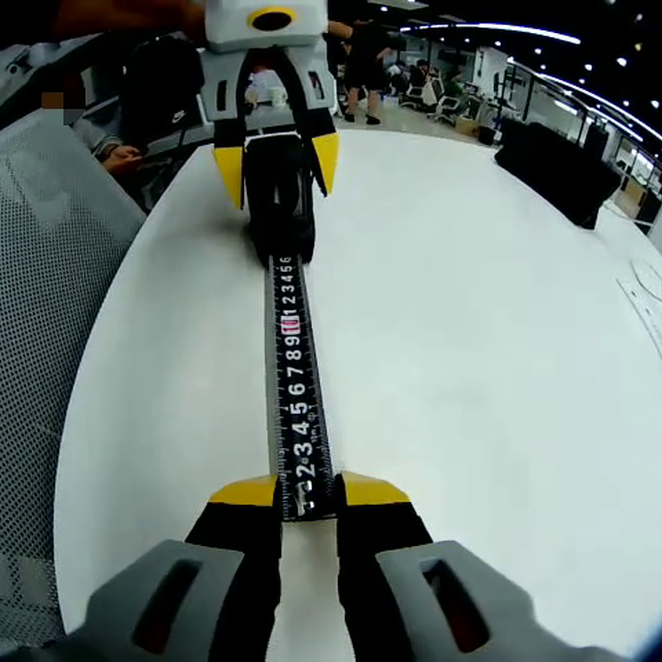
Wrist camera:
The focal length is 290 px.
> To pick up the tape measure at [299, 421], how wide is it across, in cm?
roughly 2.3 centimetres
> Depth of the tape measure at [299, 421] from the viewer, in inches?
roughly 5.2 inches
